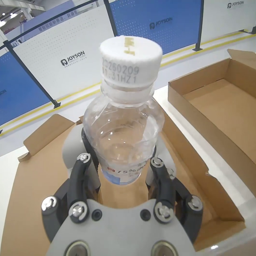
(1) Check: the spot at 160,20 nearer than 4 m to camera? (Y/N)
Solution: Y
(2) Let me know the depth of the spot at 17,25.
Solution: ~1.59 m
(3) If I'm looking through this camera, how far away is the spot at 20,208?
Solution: ~0.25 m
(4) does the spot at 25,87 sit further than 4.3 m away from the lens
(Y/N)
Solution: N
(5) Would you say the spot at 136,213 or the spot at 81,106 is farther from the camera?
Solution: the spot at 81,106
